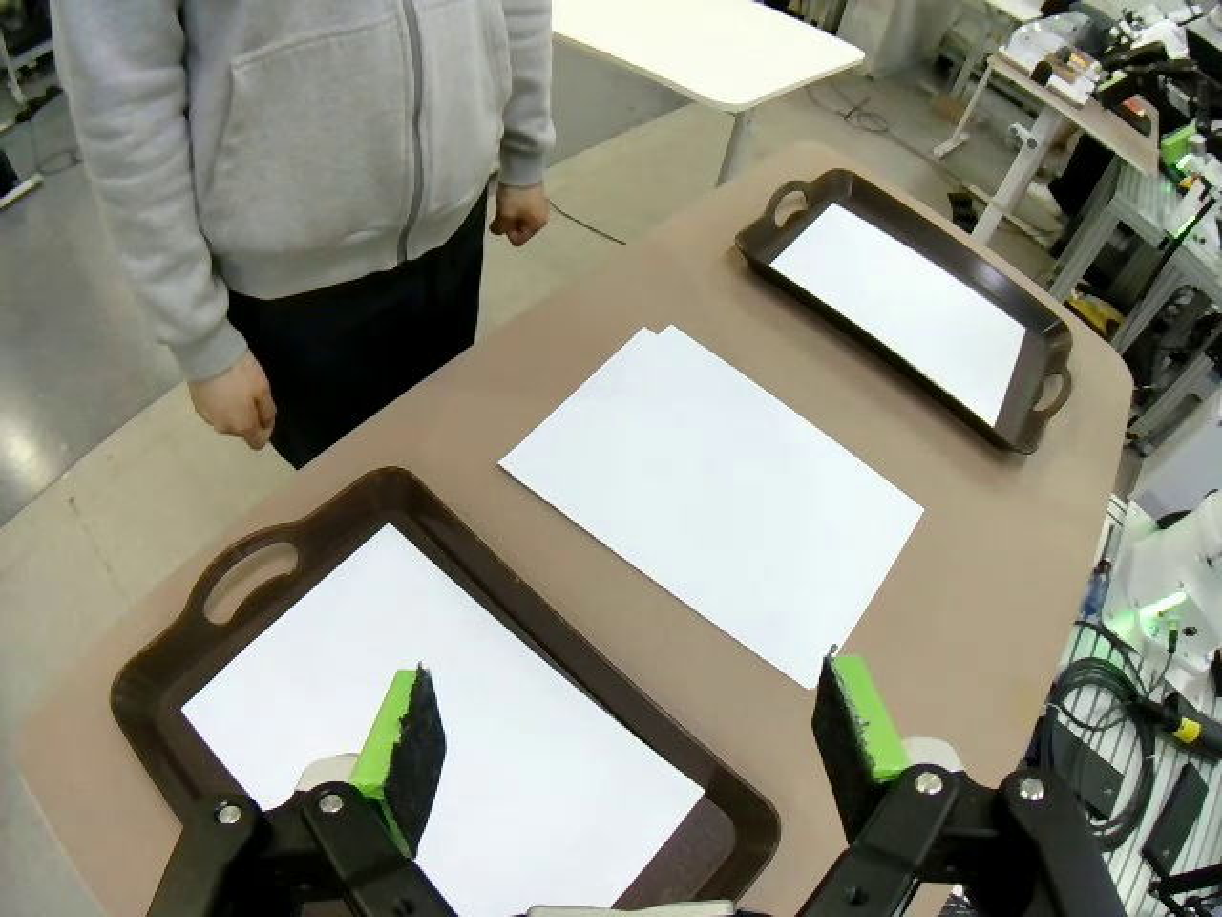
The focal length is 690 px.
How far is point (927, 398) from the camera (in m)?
0.660
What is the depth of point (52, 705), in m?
0.370
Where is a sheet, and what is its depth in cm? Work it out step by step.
Pixel: (711, 486)
Endpoints: (578, 389), (869, 602)
Size in the image = √((869 - 578)² + (602 - 389)²) = 361 px
Physical size ≈ 30.4 cm
Distance from the camera = focal length × physical size / size in the image = 690 × 30.4 / 361 = 58.1 cm
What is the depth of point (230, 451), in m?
1.469
